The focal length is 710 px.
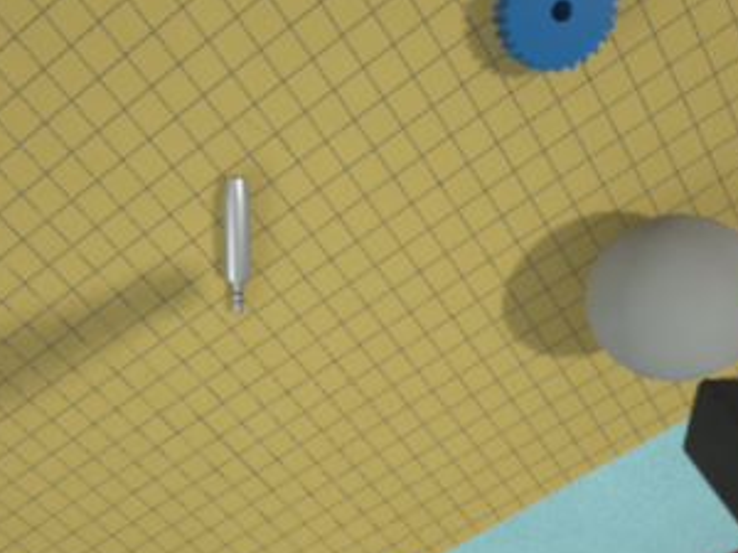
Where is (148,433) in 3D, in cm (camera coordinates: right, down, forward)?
(-8.9, 6.4, 28.1)

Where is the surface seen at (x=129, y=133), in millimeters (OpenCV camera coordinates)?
(-79, -46, 237)

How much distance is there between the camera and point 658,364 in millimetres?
231

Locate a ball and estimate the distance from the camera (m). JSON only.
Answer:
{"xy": [677, 298], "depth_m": 0.220}

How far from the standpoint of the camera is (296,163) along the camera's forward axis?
246 mm

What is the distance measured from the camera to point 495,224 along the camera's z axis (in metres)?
0.261

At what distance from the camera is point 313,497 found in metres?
0.301

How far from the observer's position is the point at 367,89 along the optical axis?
0.786ft

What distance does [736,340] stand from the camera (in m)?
0.223

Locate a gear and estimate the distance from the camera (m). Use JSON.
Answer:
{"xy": [571, 13], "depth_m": 0.223}

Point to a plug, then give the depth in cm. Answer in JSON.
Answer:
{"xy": [237, 237], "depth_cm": 24.4}

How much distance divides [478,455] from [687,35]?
0.567ft

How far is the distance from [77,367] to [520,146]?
0.182 m

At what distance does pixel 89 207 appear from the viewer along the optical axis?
0.245 m

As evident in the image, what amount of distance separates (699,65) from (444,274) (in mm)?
108

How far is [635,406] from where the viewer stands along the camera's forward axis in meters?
0.298
